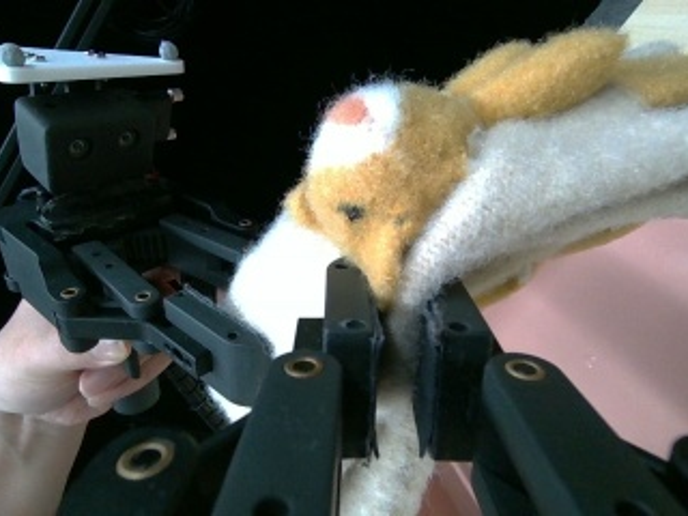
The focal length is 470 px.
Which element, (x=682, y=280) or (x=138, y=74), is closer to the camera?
(x=138, y=74)

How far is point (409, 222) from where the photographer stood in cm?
8.5

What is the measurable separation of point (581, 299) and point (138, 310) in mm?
263

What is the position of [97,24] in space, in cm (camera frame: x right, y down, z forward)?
(-34.8, -33.0, 65.1)

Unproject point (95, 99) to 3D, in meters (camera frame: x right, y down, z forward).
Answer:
(-0.096, -0.061, 0.178)

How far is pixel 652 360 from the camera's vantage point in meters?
0.25

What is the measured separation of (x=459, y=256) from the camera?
0.278 ft

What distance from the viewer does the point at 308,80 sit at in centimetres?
80.0

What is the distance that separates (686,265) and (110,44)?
0.77 metres

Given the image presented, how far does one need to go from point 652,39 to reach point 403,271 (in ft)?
1.24

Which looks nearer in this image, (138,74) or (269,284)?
(269,284)

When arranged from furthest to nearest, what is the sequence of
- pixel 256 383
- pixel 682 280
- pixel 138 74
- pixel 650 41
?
1. pixel 650 41
2. pixel 682 280
3. pixel 138 74
4. pixel 256 383

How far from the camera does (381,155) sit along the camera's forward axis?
0.08 metres

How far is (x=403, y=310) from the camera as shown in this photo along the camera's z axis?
0.279ft

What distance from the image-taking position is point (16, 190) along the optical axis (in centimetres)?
72.9

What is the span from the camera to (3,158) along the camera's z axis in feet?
2.31

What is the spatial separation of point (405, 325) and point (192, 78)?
76.8 cm
